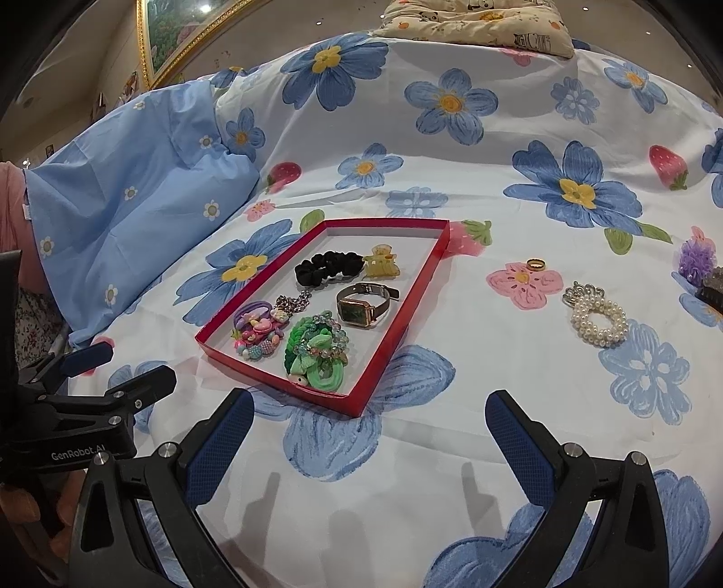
### what depth is the red tray at x=348, y=405 at
175 millimeters.

### What's farther from the viewpoint: pixel x=237, y=103 or the black scrunchie at x=327, y=267?
Pixel x=237, y=103.

### Calculate the distance from pixel x=318, y=540 to the black scrunchie at x=327, y=267.
286 millimeters.

### between pixel x=380, y=196 and pixel x=269, y=471 which is further from camera
Pixel x=380, y=196.

### Can you see whether pixel x=482, y=245 or pixel x=318, y=540 is farther from the camera?
Pixel x=482, y=245.

### Find the distance between pixel x=170, y=189 and the camera.
539 millimeters.

### Roughly how far is the red tray at x=348, y=405 from pixel x=170, y=189 in the actual scene?
727 millimeters.

